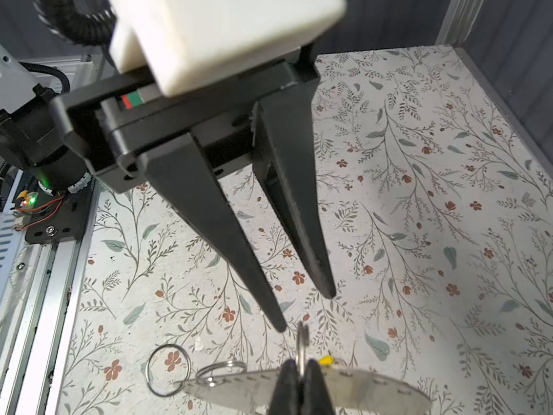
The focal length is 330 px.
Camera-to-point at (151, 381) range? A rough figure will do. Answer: 381 mm
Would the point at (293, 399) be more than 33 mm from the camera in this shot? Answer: yes
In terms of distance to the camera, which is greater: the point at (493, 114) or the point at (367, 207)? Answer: the point at (493, 114)
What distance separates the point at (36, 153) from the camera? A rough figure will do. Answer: 421 mm
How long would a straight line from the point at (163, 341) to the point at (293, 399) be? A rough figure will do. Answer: 364 mm
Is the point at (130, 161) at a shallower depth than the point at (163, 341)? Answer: yes
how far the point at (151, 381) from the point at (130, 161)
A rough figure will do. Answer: 336 mm
